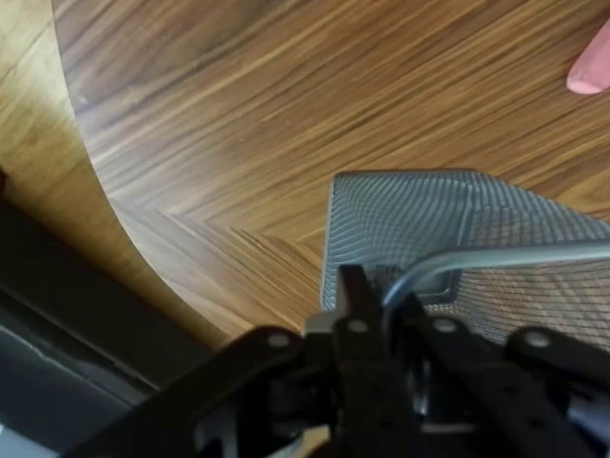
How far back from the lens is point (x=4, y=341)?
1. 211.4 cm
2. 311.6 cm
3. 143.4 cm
3
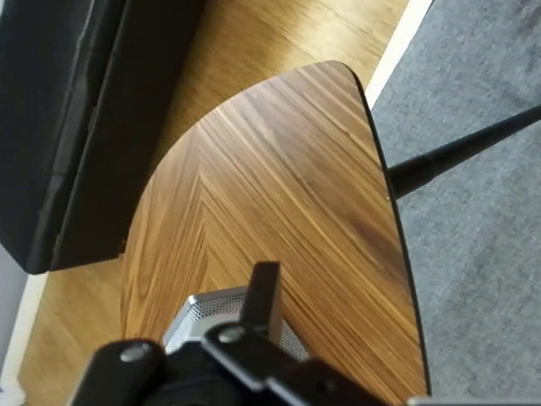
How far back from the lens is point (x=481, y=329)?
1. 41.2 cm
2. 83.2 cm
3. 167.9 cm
2
